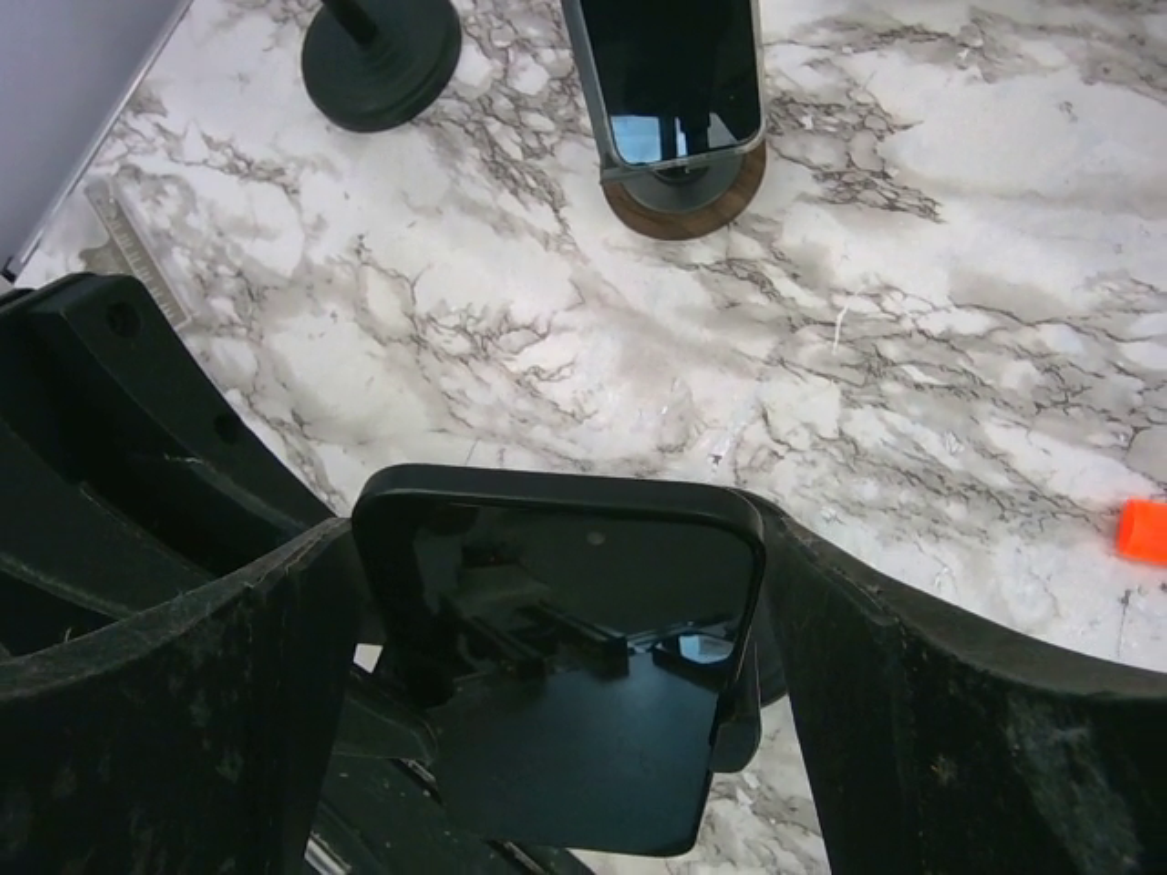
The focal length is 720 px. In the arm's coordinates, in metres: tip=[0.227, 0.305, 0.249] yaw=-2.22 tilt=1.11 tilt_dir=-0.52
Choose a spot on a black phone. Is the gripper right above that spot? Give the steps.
Black phone: pixel (675, 62)
Spot straight below the gripper: (561, 536)
Gap right in the image ≈ 0.015 m
Gap up in the image ≈ 0.218 m
Image right, in the arm's axes = (cos(yaw), sin(yaw)) = (cos(-2.22), sin(-2.22)) = (-0.605, -0.797)
Image up, in the arm's axes = (-sin(yaw), cos(yaw)) = (0.797, -0.605)
Move = gap right × image right + gap up × image up = 0.015 × (-0.605, -0.797) + 0.218 × (0.797, -0.605) = (0.165, -0.144) m
Goal = tip + move = (0.227, 0.305) + (0.165, -0.144) = (0.392, 0.161) m
Distance to move = √(0.165² + (-0.144)²) = 0.219 m
Lined up (within 0.02 m)? 0.219 ≥ 0.02, so no
